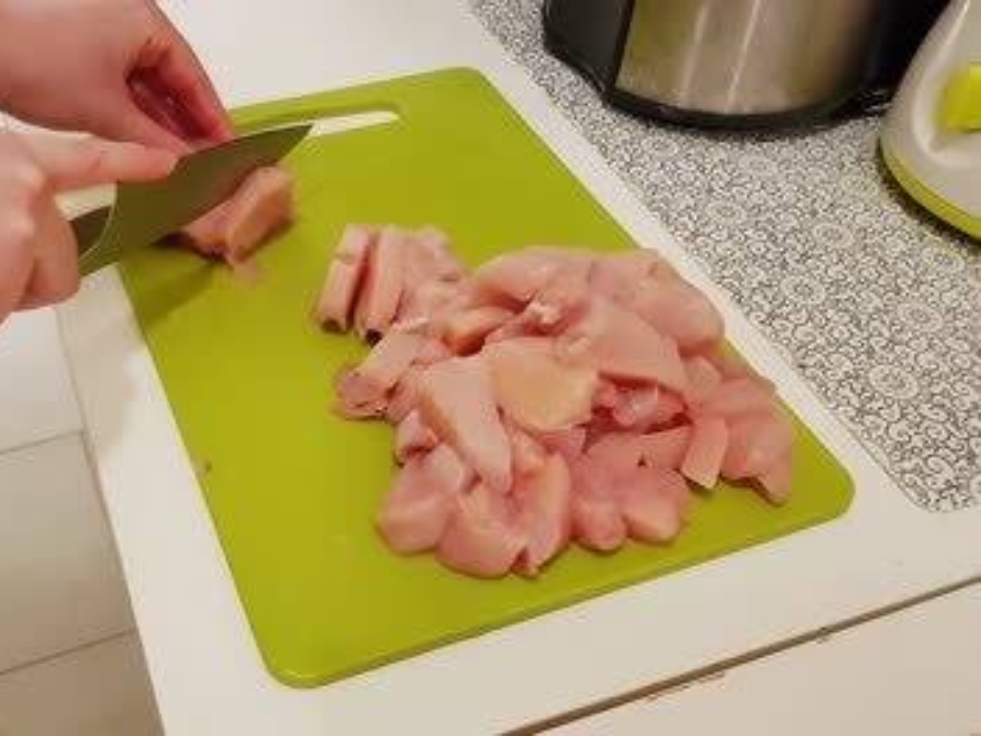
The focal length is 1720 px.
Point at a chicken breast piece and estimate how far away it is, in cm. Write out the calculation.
Location: (466, 416)
Edges: (438, 363), (505, 492)
Apparent span = sqrt((505 - 438)**2 + (492 - 363)**2) = 145 px
True span ~ 6.6 cm
Depth = focal length * true span / apparent span = 1720 * 6.6 / 145 = 78.3 cm
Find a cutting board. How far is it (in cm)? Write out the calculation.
Location: (349, 466)
Edges: (321, 93), (438, 645)
Apparent span = sqrt((438 - 321)**2 + (645 - 93)**2) = 564 px
True span ~ 27.6 cm
Depth = focal length * true span / apparent span = 1720 * 27.6 / 564 = 84.2 cm
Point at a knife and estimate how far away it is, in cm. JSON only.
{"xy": [90, 224], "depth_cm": 81.1}
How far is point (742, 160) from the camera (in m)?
1.004
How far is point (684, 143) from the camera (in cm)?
101.6
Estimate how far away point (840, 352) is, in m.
0.875
